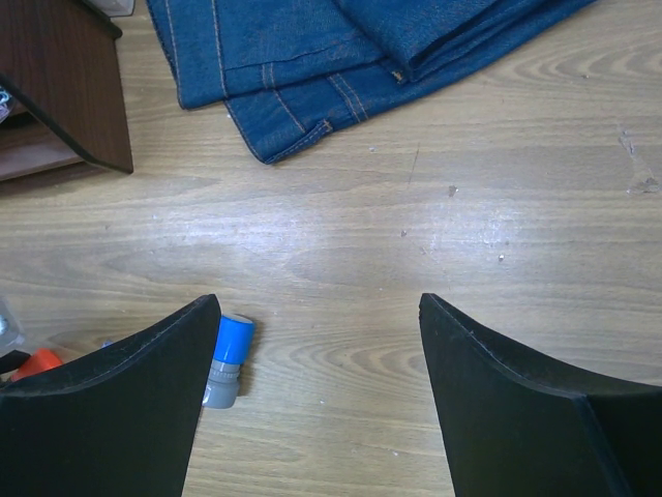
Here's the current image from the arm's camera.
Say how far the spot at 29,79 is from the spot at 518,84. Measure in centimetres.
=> A string stretched from the spot at 29,79 to the spot at 518,84 would measure 32.8 cm.
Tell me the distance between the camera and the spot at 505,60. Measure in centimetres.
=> From where the picture was taken, the spot at 505,60 is about 29.5 cm away.
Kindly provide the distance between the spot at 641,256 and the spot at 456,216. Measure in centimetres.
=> Going straight from the spot at 641,256 to the spot at 456,216 covers 12.6 cm.
